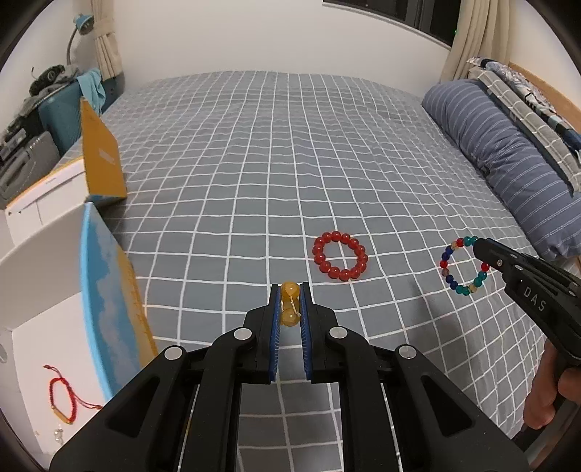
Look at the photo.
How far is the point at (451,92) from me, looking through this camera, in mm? 572 mm.
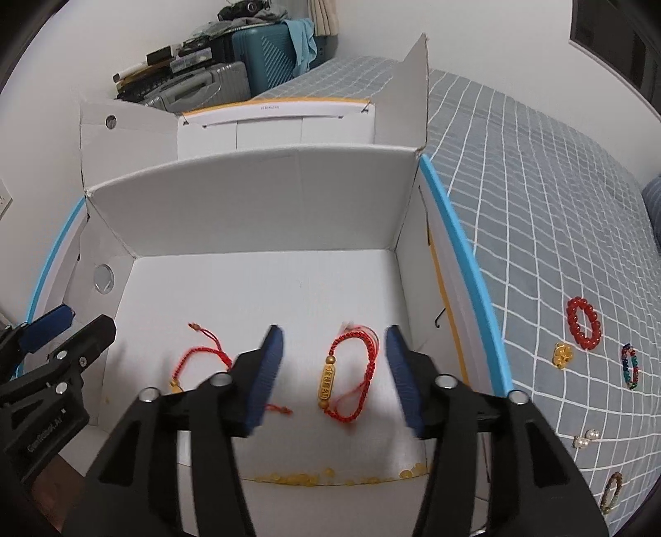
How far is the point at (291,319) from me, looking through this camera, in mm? 218 mm.
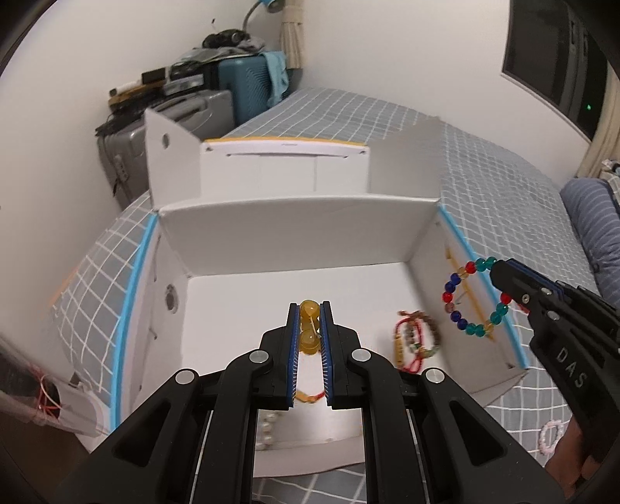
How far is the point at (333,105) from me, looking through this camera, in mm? 863 mm.
